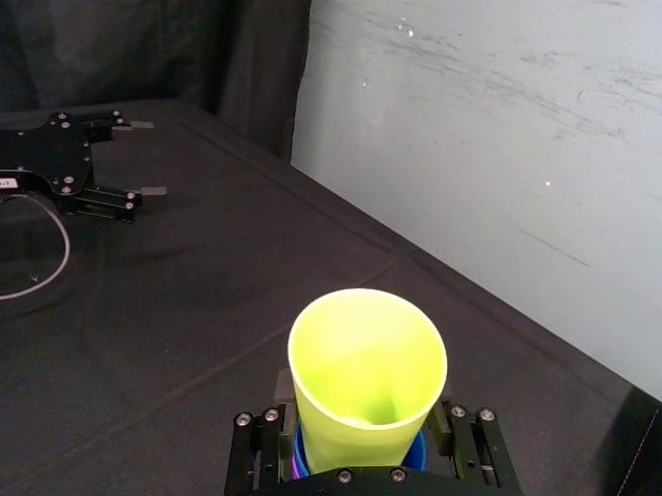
1. The spot at (634, 400) is how far from the spot at (317, 482)? [m] Format: JSON
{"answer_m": 0.364}
2. What is the Euclidean distance between the spot at (368, 272) and the spot at (559, 332)? [m] Format: JSON
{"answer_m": 0.416}
3. How much more remote from the camera is the spot at (294, 71) than the spot at (564, 146)? [m] Format: JSON
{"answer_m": 0.190}
4. Is the spot at (205, 351) further away from the camera than the spot at (368, 272)? Format: JSON
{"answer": false}
5. Quick sanity check: the spot at (634, 400) more than 0.25 m out from the camera? Format: JSON
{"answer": true}
6. How far back from the lens is the spot at (559, 332)? [m] Format: JSON
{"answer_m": 0.669}
7. Work out how far the spot at (317, 482) is from the camera's viewpoint. [m] Format: JSON
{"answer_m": 0.117}
8. How far does the spot at (205, 351) sit from the spot at (294, 71)? [m] Format: JSON
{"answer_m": 0.608}
